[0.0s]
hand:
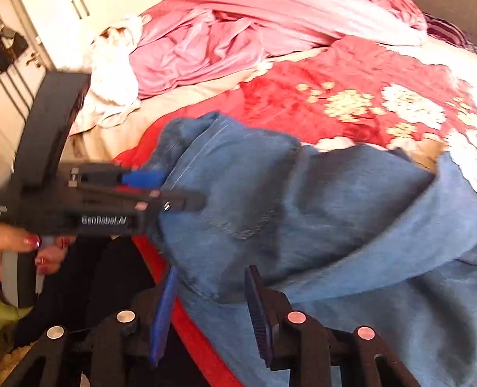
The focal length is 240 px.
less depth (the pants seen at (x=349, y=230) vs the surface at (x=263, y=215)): The pants seen at (x=349, y=230)
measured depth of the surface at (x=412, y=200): 12.4 centimeters
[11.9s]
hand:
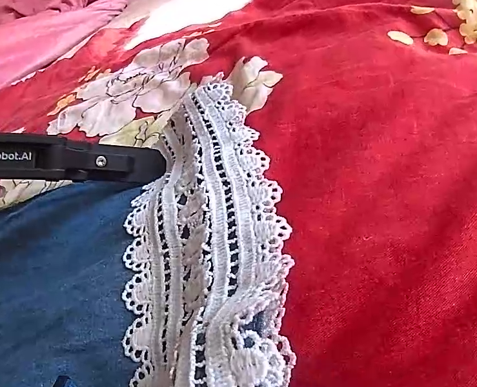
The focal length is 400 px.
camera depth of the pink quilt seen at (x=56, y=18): 89.4 centimeters
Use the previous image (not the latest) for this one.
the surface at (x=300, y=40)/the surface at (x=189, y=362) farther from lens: The surface at (x=300, y=40)
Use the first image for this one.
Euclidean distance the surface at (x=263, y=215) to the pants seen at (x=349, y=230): 6.8 centimeters
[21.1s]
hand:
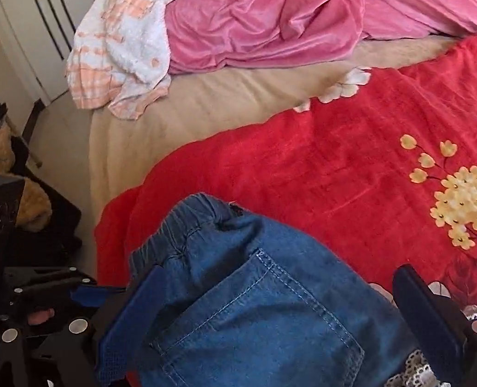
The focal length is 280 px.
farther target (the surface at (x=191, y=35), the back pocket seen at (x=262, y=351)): The surface at (x=191, y=35)
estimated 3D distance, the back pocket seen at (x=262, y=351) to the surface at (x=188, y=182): 17.1 centimeters
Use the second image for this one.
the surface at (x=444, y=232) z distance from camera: 11.7 centimeters
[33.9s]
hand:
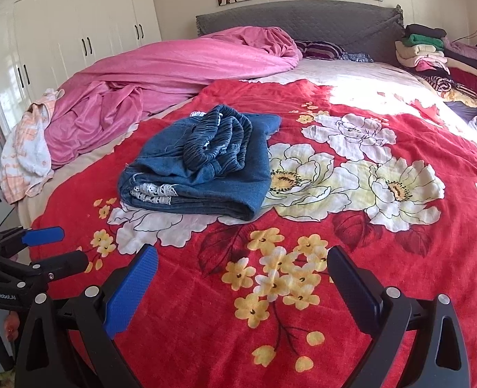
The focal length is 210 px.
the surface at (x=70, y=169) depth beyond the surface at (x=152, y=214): 20.5 centimeters
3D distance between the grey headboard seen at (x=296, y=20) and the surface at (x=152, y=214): 213.4 centimeters
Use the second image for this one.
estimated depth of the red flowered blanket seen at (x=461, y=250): 11.0 centimeters
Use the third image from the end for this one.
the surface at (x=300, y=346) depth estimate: 10.8 centimeters
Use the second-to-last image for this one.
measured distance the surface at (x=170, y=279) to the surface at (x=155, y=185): 13.1 centimeters
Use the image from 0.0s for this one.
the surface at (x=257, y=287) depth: 9.6 centimeters
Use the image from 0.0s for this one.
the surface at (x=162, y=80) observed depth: 55.2 centimeters
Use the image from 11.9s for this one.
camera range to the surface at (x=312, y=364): 10.2 centimeters
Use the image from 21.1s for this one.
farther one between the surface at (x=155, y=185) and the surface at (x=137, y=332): The surface at (x=155, y=185)
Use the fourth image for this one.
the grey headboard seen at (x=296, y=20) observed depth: 143.2 centimeters
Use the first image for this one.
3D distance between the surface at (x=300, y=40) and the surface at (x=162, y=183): 64.8 centimeters
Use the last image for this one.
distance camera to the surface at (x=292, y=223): 19.1 centimeters
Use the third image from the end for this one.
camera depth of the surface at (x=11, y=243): 19.4 centimeters
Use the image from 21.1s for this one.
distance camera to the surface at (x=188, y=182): 27.0 centimeters
